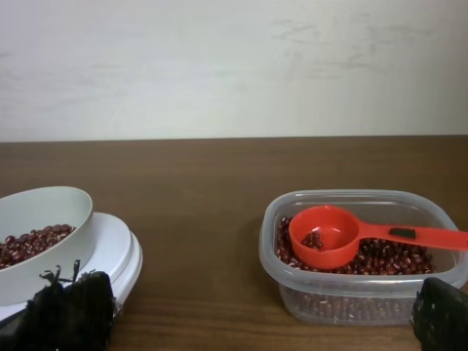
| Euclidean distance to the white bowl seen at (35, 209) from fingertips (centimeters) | 33 |
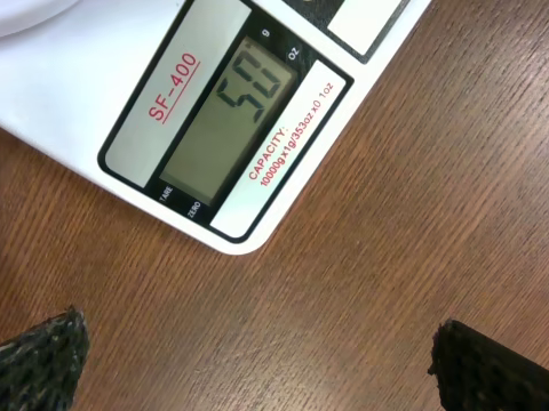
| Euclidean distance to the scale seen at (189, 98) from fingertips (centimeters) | 7 |
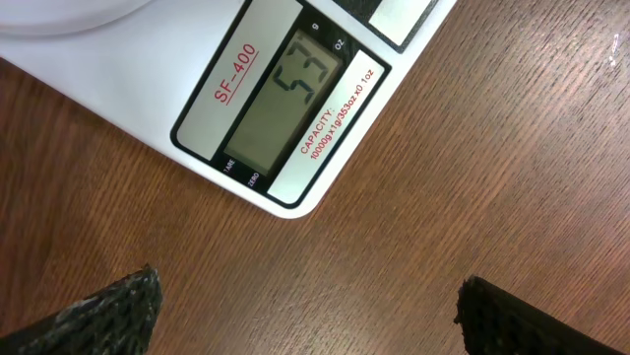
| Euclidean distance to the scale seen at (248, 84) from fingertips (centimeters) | 7 |
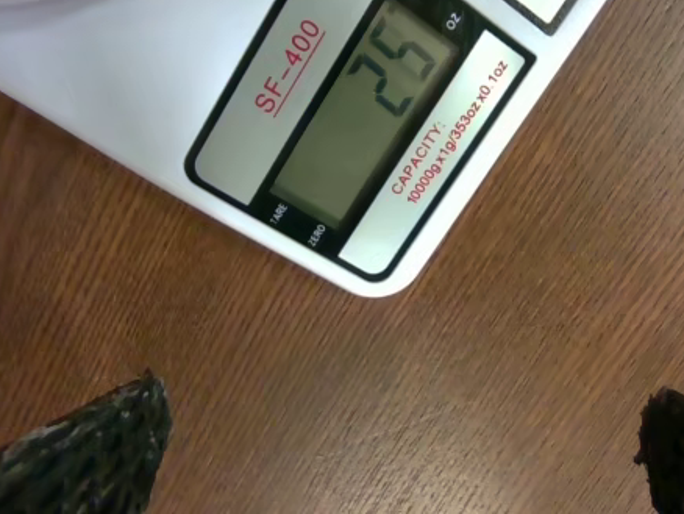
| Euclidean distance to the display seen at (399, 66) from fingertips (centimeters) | 8 |
